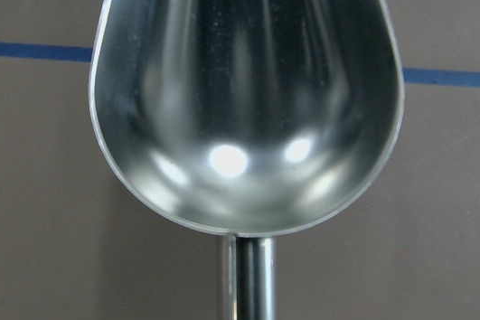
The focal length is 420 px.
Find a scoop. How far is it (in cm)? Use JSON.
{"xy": [246, 89], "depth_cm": 15.4}
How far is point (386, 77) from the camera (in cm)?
14.8
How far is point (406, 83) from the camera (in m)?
0.277
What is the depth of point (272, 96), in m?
0.152
